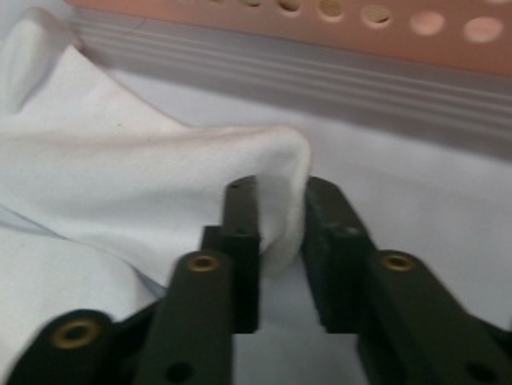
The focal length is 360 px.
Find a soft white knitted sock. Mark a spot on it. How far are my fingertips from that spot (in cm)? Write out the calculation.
Where the fingertips would meet: pixel (278, 215), depth ~ 11.2 cm
Soft white knitted sock: pixel (116, 175), depth ~ 12.7 cm
Forward = object depth - fingertip depth = 12.7 - 11.2 = 1.5 cm
Right of the fingertips ~ -5.6 cm
Down from the fingertips ~ -1.3 cm
Straight-line distance = sqrt(forward**2 + right**2 + down**2) = sqrt(1.5**2 + (-5.6)**2 + (-1.3)**2) = 5.9 cm
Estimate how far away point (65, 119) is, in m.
0.17
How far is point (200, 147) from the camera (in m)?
0.11
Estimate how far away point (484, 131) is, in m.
0.12
